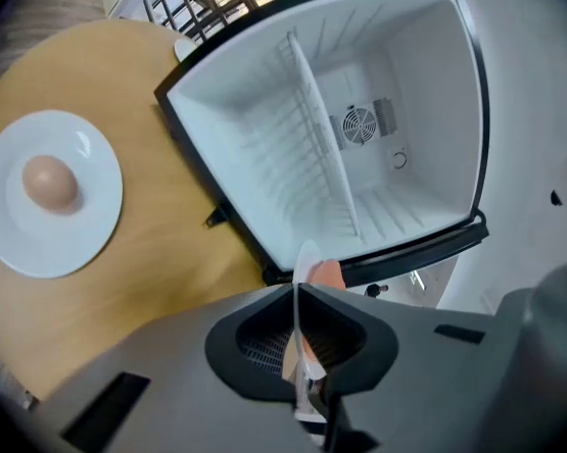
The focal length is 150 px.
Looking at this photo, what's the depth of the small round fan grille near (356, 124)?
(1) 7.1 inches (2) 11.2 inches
2
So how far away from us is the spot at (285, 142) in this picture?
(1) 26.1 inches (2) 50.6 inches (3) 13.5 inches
3
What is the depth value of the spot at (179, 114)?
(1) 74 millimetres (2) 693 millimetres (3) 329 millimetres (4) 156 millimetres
4
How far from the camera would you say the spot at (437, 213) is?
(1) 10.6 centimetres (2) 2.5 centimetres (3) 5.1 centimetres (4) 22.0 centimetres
4
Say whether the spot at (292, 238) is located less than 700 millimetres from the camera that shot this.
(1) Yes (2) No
1
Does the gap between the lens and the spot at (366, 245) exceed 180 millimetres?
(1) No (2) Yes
2
